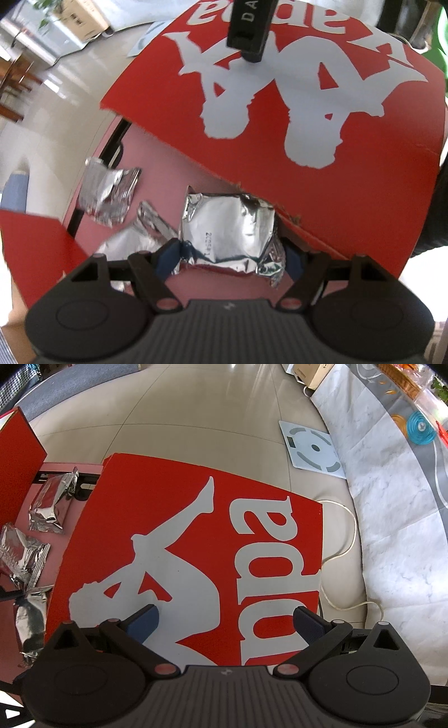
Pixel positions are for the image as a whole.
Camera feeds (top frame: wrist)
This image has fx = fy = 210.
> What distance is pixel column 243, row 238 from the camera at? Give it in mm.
approx. 125 mm
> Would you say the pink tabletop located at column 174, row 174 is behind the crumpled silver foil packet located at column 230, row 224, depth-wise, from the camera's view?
yes
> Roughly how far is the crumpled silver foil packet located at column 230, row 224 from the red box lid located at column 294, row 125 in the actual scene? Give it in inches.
approx. 3.0 in
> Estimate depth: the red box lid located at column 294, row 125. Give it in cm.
approx. 13.0 cm
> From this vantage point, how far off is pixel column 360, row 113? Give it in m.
approx. 0.119 m
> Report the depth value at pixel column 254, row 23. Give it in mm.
approx. 72 mm
